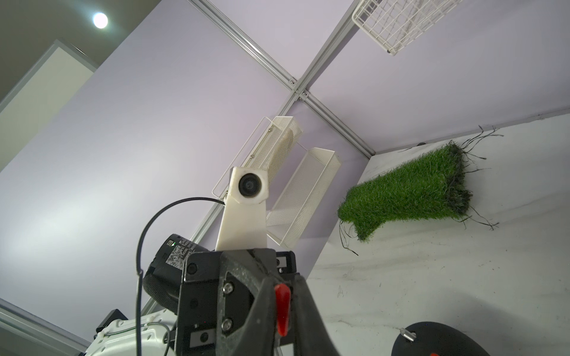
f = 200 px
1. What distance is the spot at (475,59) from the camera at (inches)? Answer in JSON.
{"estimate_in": 15.3}
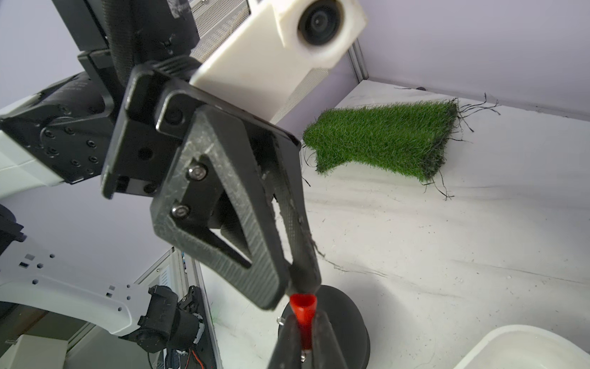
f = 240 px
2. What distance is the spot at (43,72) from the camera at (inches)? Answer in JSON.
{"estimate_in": 19.1}
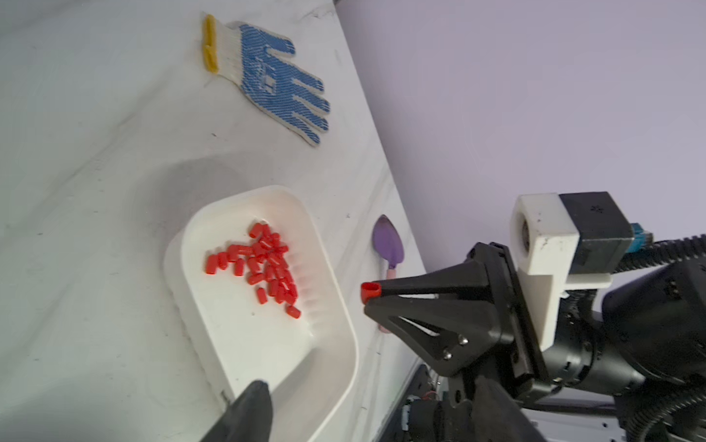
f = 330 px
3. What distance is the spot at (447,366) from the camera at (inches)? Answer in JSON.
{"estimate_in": 8.7}
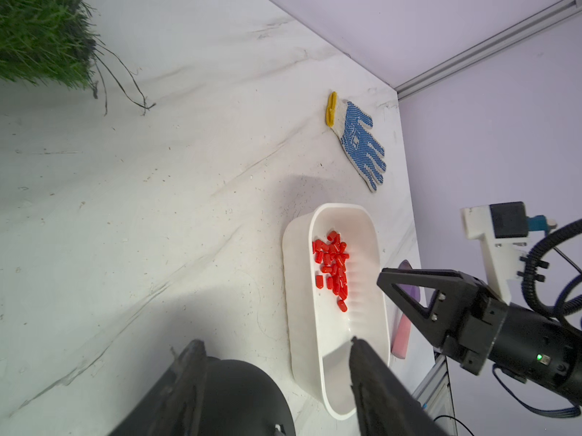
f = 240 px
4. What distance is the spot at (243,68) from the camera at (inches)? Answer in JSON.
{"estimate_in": 13.2}
